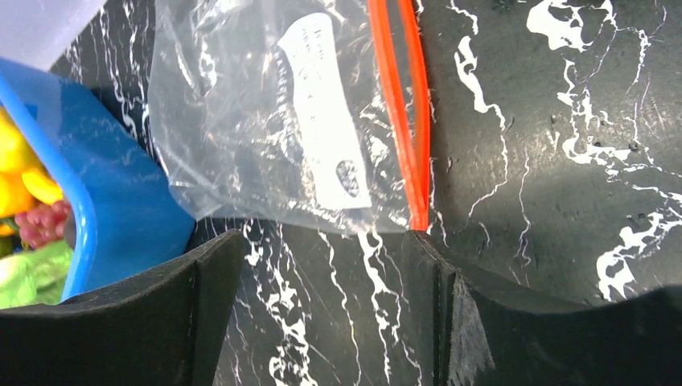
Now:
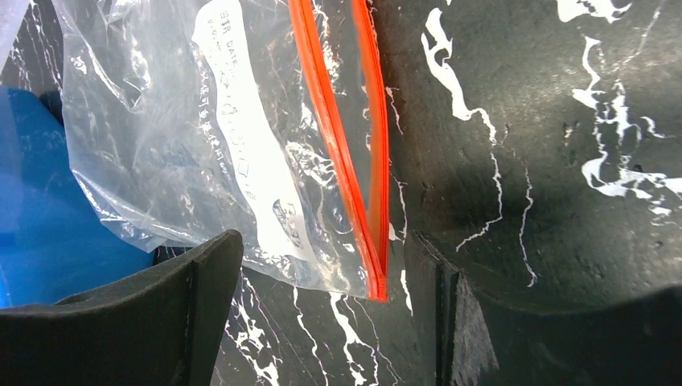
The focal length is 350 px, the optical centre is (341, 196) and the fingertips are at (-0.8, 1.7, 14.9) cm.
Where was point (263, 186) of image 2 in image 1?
[330, 151]
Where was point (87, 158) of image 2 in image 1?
[166, 134]
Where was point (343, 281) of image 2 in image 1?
[389, 221]
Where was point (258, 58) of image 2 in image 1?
[343, 56]
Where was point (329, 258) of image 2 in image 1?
[381, 202]
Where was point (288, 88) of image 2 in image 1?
[362, 79]
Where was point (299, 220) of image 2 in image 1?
[360, 174]
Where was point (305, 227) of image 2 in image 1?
[365, 178]
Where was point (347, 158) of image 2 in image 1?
[404, 127]
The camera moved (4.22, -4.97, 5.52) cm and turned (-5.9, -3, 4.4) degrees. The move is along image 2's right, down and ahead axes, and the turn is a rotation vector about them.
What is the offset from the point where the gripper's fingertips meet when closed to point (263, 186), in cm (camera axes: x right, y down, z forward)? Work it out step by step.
Same point in image 1: (330, 151)
Lens distortion: small
With the camera's turn undone = (330, 151) rotated by (5.9, 3, -4.4) degrees = (343, 114)
Shift in x = 343 - 263 = 80 px
Pixels from centre = 343 - 341 = 2 px
Depth = (focal length * move right - pixels from centre * move ahead) / shift = (350 * 4.22 - 2 * 5.52) / 80 = (1477 - 11.04) / 80 = 1465.96 / 80 = 18.3 cm
Right of the camera = (x - centre x) * depth / focal length = (263 - 341) * 18.3 / 350 = -4.1 cm
Down from the camera = (y - centre y) * depth / focal length = (186 - 196) * 18.3 / 350 = -0.5 cm
From the fingertips = (right, down, depth) - fingertips = (-4.1, -0.5, 18.3) - (-0.8, 1.7, 14.9) = (-3.3, -2.2, 3.4) cm
Would closing now pinch that exact spot? no
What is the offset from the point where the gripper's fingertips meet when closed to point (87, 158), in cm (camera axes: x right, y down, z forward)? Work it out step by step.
Same point in image 1: (166, 134)
Lens distortion: small
With the camera's turn undone = (166, 134) rotated by (5.9, 3, -4.4) degrees = (179, 111)
Shift in x = 179 - 87 = 92 px
Pixels from centre = 179 - 341 = -162 px
Depth = (focal length * move right - pixels from centre * move ahead) / shift = (350 * 4.22 - (-162) * 5.52) / 92 = (1477 - (-894.24)) / 92 = 2371.24 / 92 = 25.8 cm
Right of the camera ~ -19.0 cm
Down from the camera ~ -2.8 cm
From the fingertips = (right, down, depth) - fingertips = (-19.0, -2.8, 25.8) - (-0.8, 1.7, 14.9) = (-18.2, -4.5, 10.9) cm
Would closing now pinch that exact spot? no
